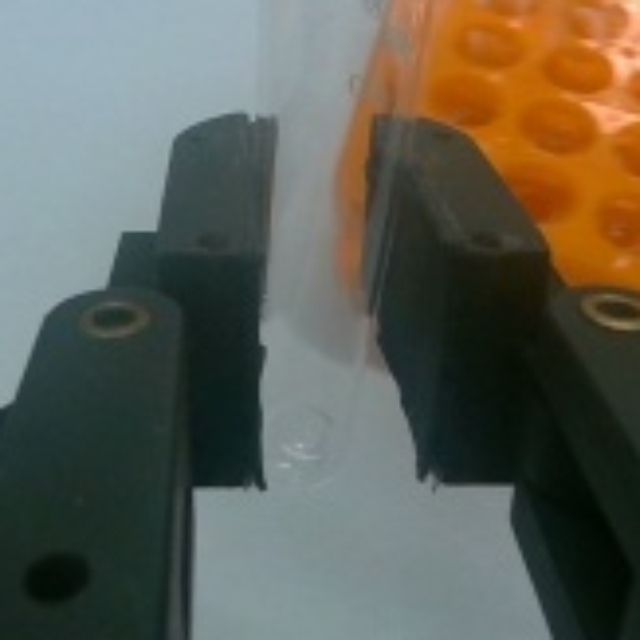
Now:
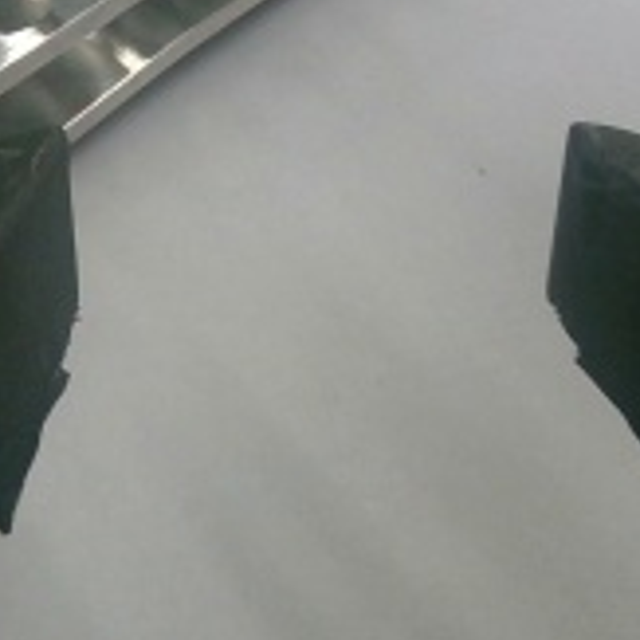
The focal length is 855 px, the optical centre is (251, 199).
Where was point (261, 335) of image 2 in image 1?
out of view
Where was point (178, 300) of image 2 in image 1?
out of view
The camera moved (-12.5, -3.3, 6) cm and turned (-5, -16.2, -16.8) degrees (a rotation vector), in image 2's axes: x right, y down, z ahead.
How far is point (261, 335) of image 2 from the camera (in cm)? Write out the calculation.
Same point in image 1: out of view, so can't triangulate
Depth by eye ≈ 18.9 cm
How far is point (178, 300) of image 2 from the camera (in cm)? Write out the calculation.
Same point in image 1: out of view, so can't triangulate
Depth by eye ≈ 19.5 cm
